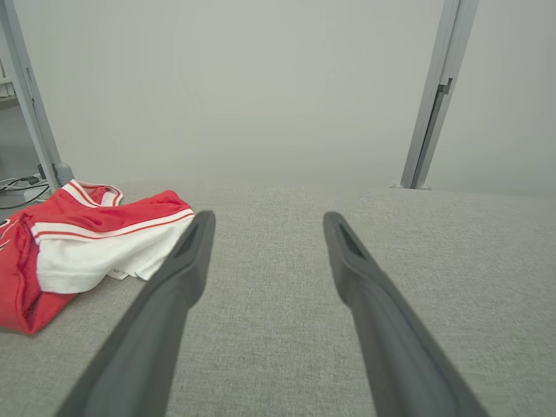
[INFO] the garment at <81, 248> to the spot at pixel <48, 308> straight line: 2.0 inches
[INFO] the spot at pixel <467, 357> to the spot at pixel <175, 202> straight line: 12.9 inches
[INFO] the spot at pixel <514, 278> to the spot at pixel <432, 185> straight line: 20.7 inches
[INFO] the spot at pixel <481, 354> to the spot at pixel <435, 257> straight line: 4.0 inches
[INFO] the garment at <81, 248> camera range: 9.7 inches
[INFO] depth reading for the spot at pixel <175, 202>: 14.1 inches
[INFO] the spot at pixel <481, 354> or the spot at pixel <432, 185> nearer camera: the spot at pixel <481, 354>
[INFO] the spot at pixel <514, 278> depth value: 10.2 inches
